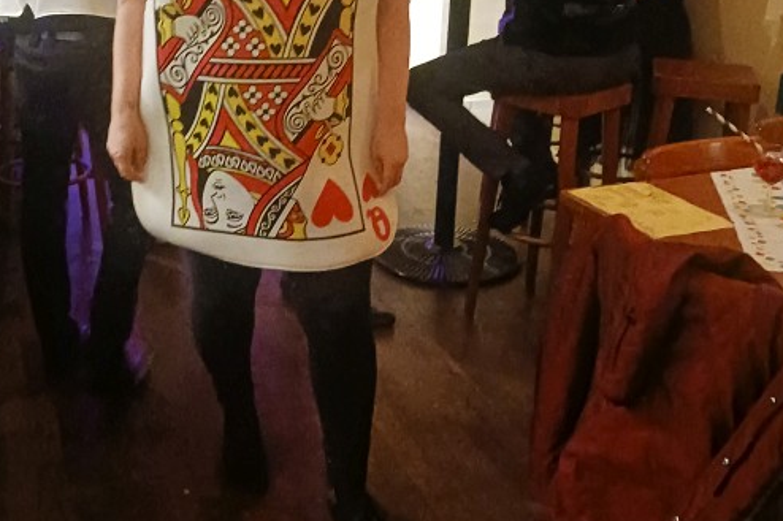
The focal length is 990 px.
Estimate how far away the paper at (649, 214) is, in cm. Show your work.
Opposite edges: (569, 191), (730, 226)
Real size ≈ 35.6 cm
Size in the image = √((730 - 569)² + (226 - 191)²) = 165 px
Distance from the camera = focal length · real size / size in the image = 990 · 35.6 / 165 = 213.6 cm
